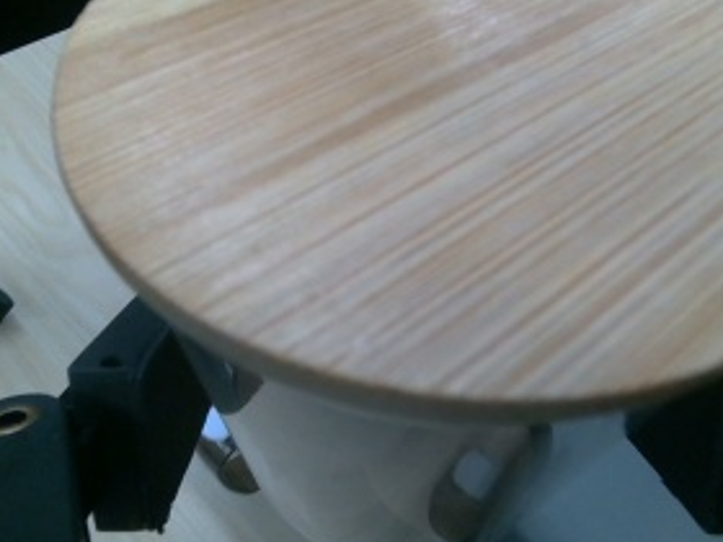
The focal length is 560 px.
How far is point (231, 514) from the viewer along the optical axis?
249mm

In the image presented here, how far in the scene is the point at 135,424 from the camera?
0.068 m

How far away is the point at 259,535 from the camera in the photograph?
0.804 feet

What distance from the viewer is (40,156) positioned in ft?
1.243

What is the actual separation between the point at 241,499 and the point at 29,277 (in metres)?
0.182

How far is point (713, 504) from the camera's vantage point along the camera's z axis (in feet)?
0.241

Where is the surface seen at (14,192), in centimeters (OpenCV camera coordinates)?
(-22.5, -5.1, 35.8)

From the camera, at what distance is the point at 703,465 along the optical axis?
0.074 metres

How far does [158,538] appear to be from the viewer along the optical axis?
24.2 centimetres

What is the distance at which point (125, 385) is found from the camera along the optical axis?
0.067 meters

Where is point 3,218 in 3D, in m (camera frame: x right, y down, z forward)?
(-0.223, -0.033, 0.345)

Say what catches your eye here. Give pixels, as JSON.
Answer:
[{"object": "glass jar", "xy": [375, 481]}]
